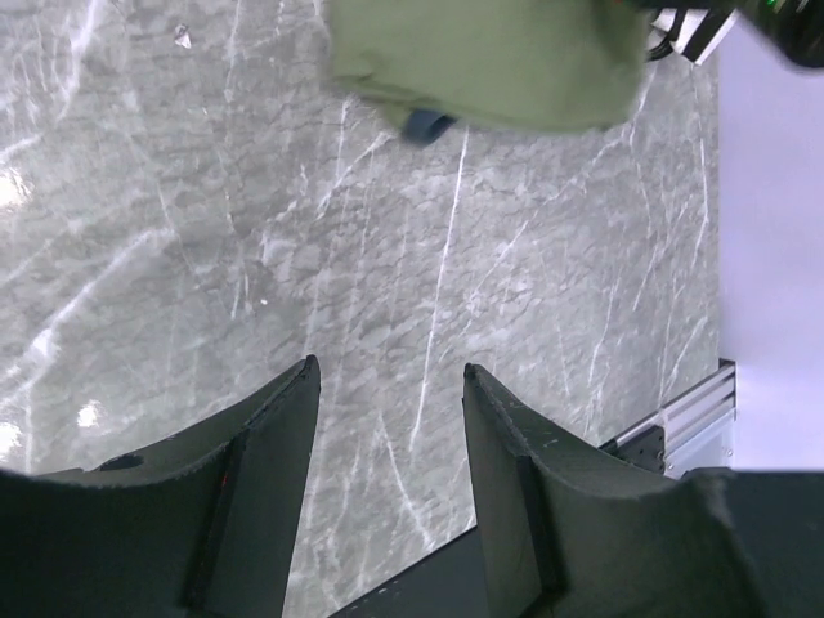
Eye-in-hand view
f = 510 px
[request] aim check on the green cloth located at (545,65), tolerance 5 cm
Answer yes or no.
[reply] no
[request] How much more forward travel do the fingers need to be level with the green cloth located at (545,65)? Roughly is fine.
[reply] 28 cm
